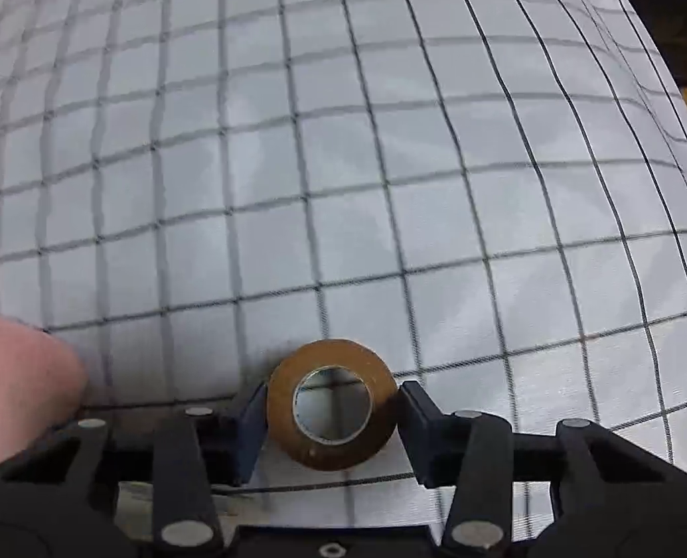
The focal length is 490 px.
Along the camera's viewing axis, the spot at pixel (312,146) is 205 mm out.
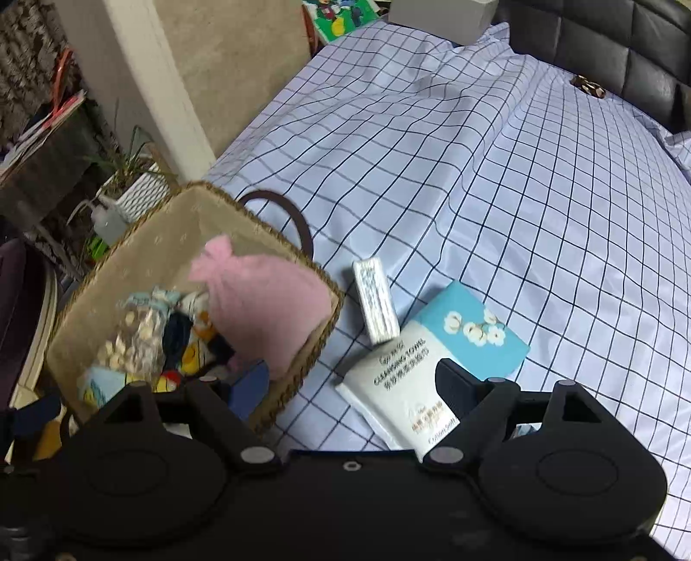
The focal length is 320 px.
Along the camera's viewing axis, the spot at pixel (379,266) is 281 mm out.
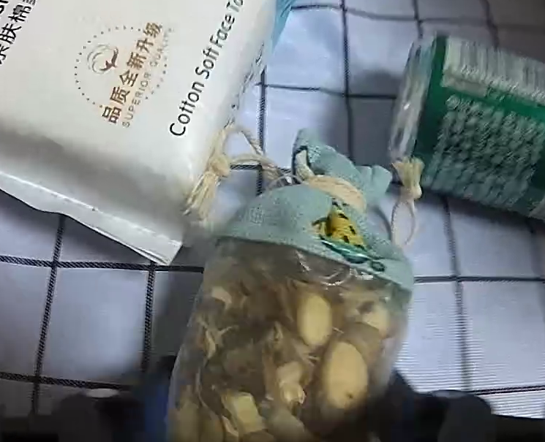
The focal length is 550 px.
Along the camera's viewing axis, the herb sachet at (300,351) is 115 mm out.
